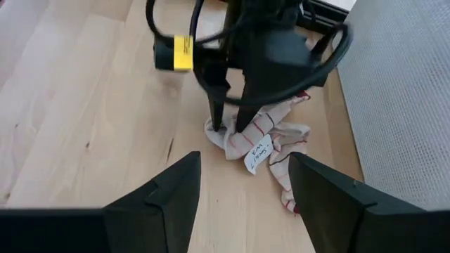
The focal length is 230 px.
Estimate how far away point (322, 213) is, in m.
0.078
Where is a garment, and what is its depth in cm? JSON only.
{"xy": [290, 133], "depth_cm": 30.8}
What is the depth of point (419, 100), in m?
0.240
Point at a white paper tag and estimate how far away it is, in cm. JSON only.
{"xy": [261, 150], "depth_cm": 29.6}
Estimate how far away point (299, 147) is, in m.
0.314
